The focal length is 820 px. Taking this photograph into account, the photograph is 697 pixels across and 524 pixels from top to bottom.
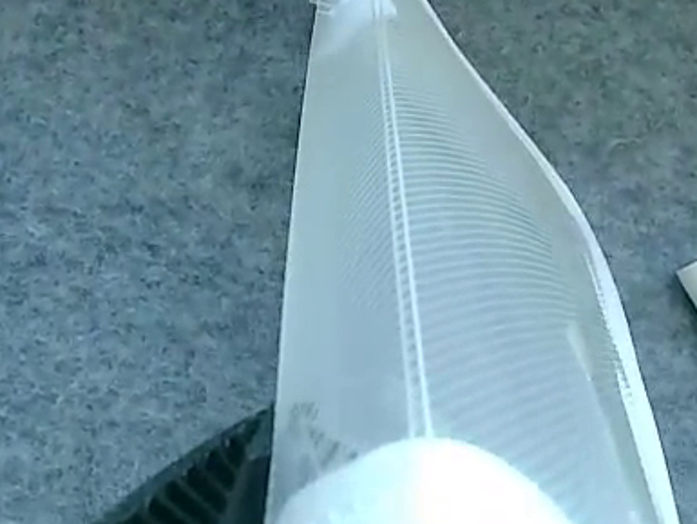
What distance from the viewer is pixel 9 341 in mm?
256

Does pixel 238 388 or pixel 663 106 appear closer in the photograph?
pixel 238 388

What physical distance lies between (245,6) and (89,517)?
0.618 feet

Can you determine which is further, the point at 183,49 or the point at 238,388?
the point at 183,49

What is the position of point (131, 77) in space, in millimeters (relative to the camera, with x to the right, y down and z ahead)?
(-77, -65, 291)

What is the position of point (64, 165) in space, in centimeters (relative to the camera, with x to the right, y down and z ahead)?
(-9.7, -3.3, 27.7)

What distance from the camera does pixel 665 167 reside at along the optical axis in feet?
1.031

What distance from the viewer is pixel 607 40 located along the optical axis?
32.7cm

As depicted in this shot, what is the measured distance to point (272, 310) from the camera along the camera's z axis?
0.272 m

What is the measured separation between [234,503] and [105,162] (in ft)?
0.642

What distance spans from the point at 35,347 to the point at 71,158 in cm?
6.6

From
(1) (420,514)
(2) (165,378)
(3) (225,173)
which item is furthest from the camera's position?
(3) (225,173)

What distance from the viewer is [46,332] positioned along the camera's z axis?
259mm

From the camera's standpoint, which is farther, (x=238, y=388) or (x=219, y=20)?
(x=219, y=20)

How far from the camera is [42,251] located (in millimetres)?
267

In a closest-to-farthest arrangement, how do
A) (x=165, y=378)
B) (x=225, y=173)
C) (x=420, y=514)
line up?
(x=420, y=514)
(x=165, y=378)
(x=225, y=173)

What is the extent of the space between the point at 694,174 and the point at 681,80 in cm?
3.9

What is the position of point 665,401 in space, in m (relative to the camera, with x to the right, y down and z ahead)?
(0.109, 0.048, 0.286)

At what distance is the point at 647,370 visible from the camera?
0.288 metres

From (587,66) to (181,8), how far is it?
15.4 centimetres

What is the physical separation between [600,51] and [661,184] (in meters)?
0.057

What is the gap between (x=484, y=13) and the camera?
12.69 inches

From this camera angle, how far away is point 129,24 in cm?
29.8
